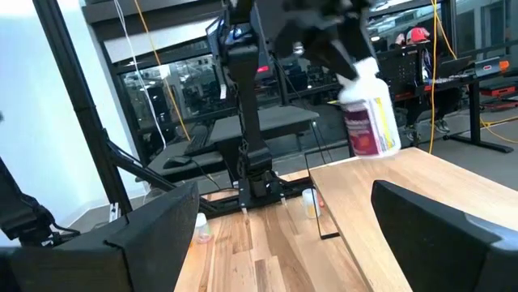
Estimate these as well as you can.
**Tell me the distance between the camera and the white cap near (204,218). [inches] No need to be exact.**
25

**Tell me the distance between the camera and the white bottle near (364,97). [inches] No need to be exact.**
14

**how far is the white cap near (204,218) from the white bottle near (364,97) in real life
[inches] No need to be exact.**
18

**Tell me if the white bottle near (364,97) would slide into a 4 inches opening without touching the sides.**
Yes

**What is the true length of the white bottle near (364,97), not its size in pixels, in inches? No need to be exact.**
5

